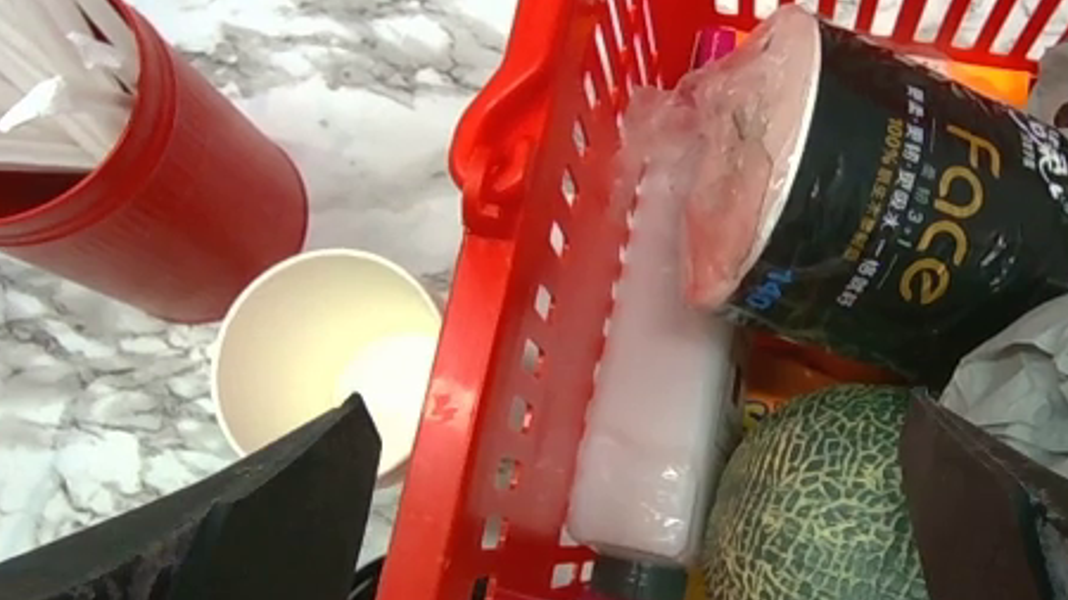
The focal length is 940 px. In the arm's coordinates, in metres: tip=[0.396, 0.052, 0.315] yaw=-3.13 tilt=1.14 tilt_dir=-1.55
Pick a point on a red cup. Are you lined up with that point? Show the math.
Red cup: at (195, 202)
Going straight down, the gripper lands at: (663, 502)
Offset right in the image: about -0.189 m
Offset up in the image: about 0.120 m
Image right, in the arm's axes = (cos(yaw), sin(yaw)) = (cos(-3.13), sin(-3.13)) = (-1.000, -0.012)
Image up, in the arm's axes = (-sin(yaw), cos(yaw)) = (0.012, -1.000)
Move = offset right * image right + offset up * image up = -0.189 * (-1.000, -0.012) + 0.120 * (0.012, -1.000) = (0.190, -0.118) m
Goal = tip + move = (0.396, 0.052) + (0.190, -0.118) = (0.586, -0.066) m
Distance to move = sqrt(0.190^2 + (-0.118)^2) = 0.224 m
Lined up (within 0.02 m)? 0.224 >= 0.02, so no
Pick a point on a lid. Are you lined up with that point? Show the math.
Lid: at (649, 584)
Going straight down, the gripper lands at: (663, 502)
Offset right in the image: about -0.005 m
Offset up in the image: about -0.028 m
Image right, in the arm's axes = (cos(yaw), sin(yaw)) = (cos(-3.13), sin(-3.13)) = (-1.000, -0.012)
Image up, in the arm's axes = (-sin(yaw), cos(yaw)) = (0.012, -1.000)
Move = offset right * image right + offset up * image up = -0.005 * (-1.000, -0.012) + (-0.028) * (0.012, -1.000) = (0.005, 0.028) m
Goal = tip + move = (0.396, 0.052) + (0.005, 0.028) = (0.401, 0.080) m
Distance to move = sqrt(0.005^2 + 0.028^2) = 0.028 m
Lined up (within 0.02 m)? 0.028 >= 0.02, so no
